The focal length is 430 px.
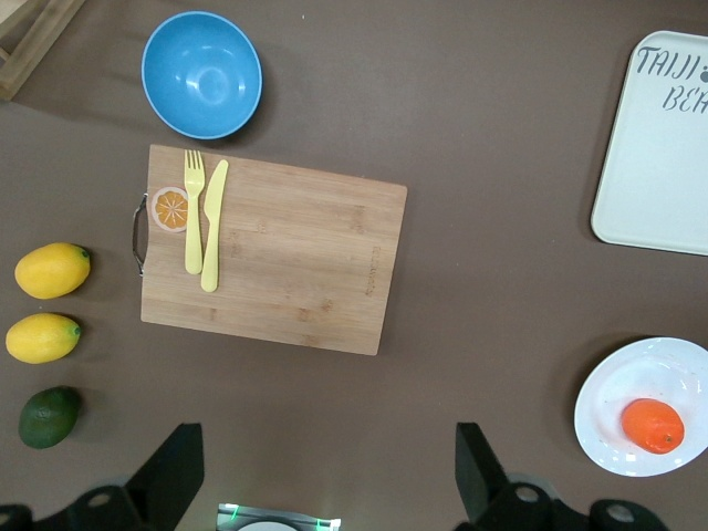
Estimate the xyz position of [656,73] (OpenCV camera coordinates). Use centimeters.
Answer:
(38.0, -25.0, 54.0)

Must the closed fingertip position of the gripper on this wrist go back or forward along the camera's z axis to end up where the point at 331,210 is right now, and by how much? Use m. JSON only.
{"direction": "forward", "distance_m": 0.393}

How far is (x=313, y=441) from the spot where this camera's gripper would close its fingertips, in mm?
523

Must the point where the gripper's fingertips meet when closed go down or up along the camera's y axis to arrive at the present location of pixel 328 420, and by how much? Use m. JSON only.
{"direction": "down", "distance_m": 0.163}

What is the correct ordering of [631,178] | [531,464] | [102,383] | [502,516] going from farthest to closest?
[531,464] > [102,383] > [631,178] > [502,516]

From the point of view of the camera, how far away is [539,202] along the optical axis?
0.574 metres

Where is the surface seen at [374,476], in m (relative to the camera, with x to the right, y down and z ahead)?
(0.026, 0.320, 0.662)

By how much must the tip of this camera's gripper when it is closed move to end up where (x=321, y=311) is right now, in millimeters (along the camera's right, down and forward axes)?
(-39, -6, 423)

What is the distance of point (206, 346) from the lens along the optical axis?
60.8 cm

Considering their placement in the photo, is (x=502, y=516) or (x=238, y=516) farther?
(x=238, y=516)

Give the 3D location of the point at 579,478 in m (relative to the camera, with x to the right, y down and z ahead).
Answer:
(0.351, 0.330, 0.673)

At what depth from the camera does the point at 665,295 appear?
23.96 inches

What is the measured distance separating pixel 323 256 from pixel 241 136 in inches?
7.29

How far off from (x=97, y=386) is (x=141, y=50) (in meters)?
0.463

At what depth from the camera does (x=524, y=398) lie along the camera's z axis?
2.095 feet

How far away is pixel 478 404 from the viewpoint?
63.8cm

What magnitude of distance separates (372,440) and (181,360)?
1.001 feet

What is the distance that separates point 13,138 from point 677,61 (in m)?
0.845

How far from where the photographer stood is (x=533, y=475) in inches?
26.33

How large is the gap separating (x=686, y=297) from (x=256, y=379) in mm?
631

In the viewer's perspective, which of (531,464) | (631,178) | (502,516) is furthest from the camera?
(531,464)

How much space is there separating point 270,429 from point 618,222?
0.577 meters

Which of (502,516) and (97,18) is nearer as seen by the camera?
(502,516)

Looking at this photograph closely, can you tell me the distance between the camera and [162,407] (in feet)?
2.058

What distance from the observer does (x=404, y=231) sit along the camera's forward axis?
578mm

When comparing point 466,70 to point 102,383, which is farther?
point 102,383

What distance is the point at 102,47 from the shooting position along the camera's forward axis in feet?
1.702
